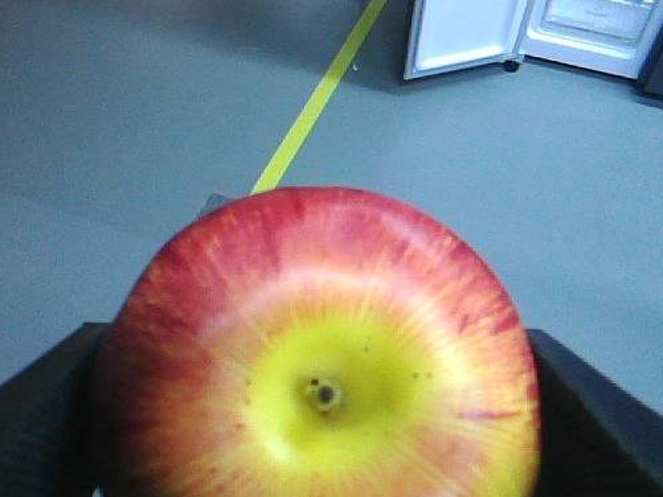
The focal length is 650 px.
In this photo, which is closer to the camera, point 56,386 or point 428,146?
point 56,386

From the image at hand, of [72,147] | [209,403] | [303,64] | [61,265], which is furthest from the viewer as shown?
[303,64]

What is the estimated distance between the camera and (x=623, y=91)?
1986 millimetres

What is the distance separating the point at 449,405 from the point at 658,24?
2.079 m

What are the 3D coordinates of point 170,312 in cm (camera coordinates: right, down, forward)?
(-2.5, 1.0, 10.0)

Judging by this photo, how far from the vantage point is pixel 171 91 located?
1.972 metres

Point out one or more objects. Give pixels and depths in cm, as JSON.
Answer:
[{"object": "apple", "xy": [319, 364], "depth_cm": 9.9}]

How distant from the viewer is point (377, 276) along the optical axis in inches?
4.08

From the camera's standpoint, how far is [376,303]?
0.335 ft

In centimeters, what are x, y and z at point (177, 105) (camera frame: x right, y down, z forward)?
(-46.2, -43.3, 193.4)

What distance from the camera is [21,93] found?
1967 millimetres

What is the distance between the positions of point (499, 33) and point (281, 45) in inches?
27.32

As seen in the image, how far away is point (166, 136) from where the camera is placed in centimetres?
185.1

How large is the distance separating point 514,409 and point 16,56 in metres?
2.329

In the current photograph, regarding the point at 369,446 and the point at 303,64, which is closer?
the point at 369,446

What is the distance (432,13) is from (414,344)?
1806 mm

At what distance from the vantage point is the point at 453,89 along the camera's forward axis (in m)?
1.988

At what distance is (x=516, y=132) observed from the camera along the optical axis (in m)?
1.874
